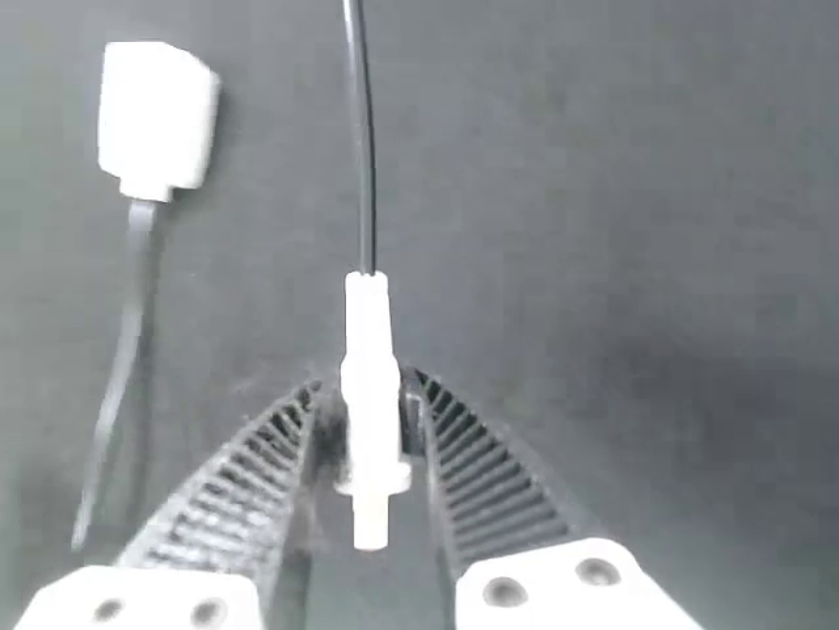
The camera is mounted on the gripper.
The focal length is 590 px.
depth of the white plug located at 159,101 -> 8.9 in
